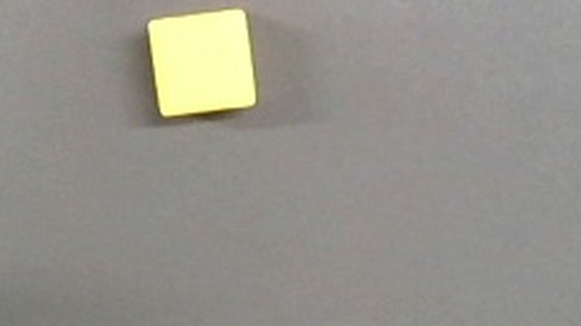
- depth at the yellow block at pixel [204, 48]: 0.50 m
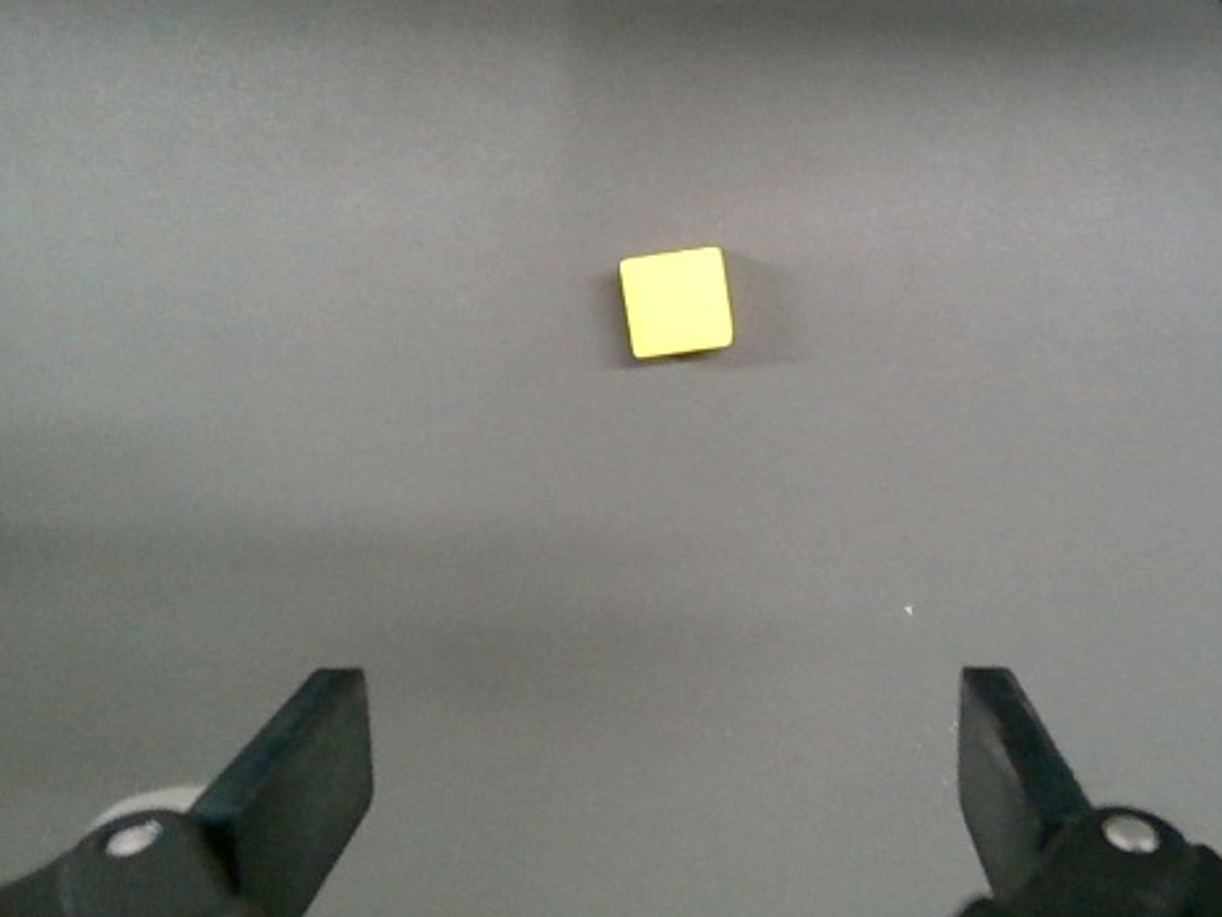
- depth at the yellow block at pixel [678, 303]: 0.51 m
